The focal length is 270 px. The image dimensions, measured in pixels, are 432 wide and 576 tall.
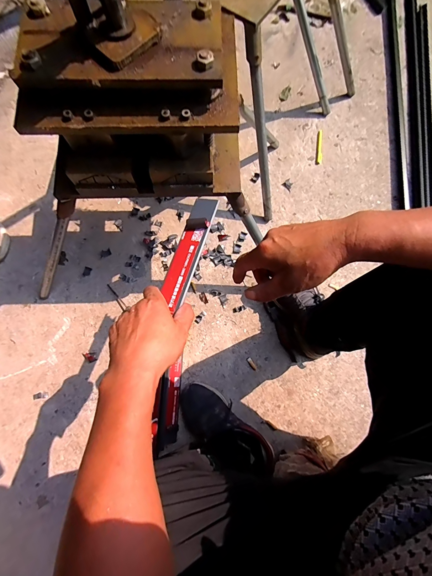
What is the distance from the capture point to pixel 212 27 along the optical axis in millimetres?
377

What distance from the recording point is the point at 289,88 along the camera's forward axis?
0.937 m

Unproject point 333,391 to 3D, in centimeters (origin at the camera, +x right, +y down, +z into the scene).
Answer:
(32.1, 28.3, 73.7)

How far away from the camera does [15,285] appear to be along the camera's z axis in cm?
77.9

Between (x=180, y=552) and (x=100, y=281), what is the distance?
0.671 metres

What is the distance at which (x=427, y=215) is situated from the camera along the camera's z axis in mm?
253

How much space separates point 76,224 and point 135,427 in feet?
2.445

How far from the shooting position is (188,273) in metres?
0.408

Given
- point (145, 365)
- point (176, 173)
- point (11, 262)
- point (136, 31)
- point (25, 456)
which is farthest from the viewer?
point (11, 262)

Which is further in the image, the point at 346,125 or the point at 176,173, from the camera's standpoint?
the point at 346,125

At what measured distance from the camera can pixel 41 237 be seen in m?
0.811

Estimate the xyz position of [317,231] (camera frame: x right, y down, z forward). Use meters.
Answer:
(0.109, -0.060, 0.290)

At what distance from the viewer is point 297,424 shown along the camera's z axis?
717 millimetres

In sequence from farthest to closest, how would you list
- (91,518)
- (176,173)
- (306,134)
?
1. (306,134)
2. (176,173)
3. (91,518)

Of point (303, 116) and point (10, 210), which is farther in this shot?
point (303, 116)

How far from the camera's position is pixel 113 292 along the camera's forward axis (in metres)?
0.790

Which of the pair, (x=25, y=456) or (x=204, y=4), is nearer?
(x=204, y=4)

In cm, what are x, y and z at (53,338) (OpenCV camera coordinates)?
(-45.6, 14.2, 75.6)

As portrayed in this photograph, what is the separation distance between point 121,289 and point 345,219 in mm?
662

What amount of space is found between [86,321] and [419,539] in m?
0.779

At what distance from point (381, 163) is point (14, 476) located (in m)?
1.392

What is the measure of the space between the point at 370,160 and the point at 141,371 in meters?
0.990

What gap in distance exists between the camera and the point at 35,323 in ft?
2.503
